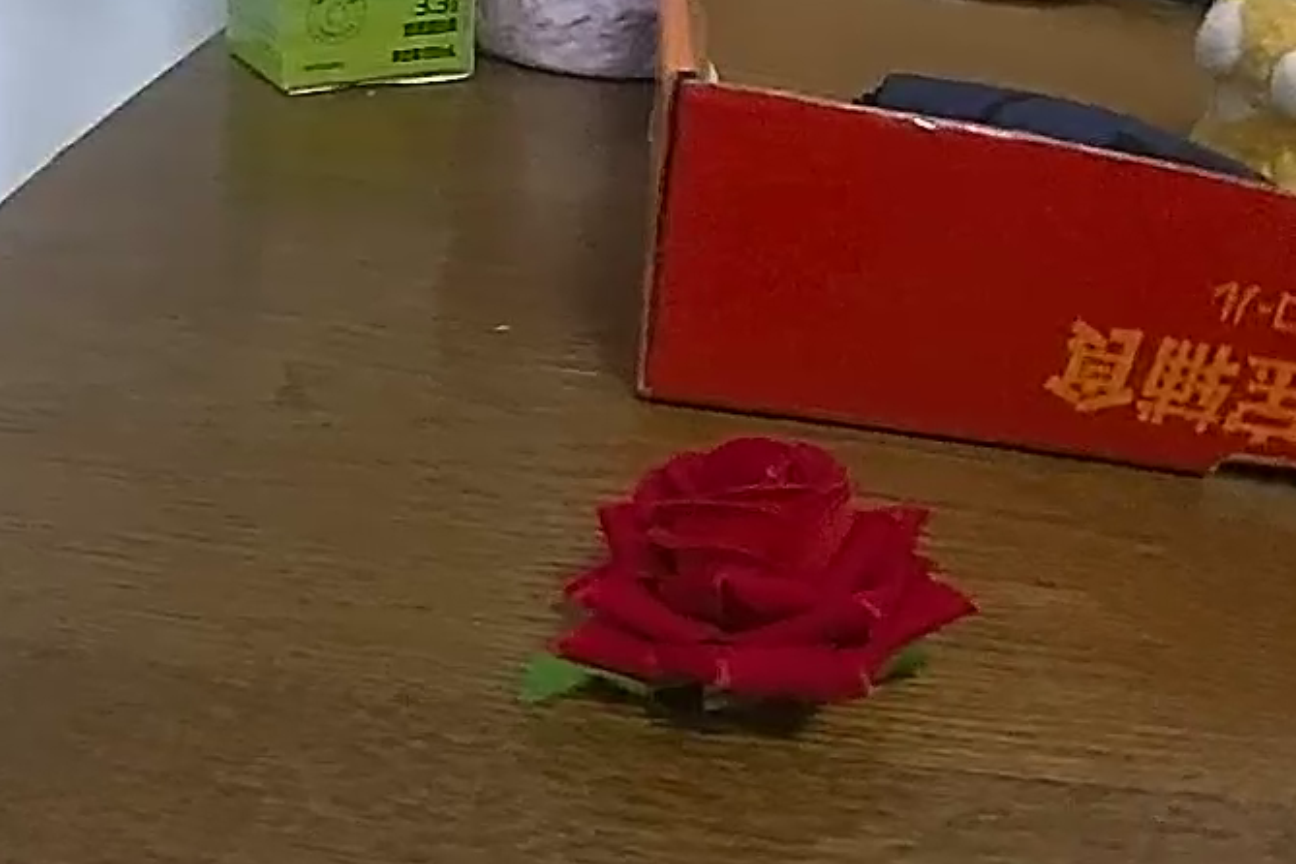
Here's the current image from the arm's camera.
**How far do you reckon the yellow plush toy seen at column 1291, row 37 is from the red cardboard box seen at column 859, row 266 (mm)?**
193 mm.

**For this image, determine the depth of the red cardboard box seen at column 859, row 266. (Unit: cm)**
28.0 cm.

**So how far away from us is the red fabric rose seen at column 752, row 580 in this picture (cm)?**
20.2 cm.

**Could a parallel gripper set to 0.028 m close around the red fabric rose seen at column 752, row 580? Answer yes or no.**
No.

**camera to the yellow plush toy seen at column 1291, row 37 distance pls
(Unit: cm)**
35.7 cm.

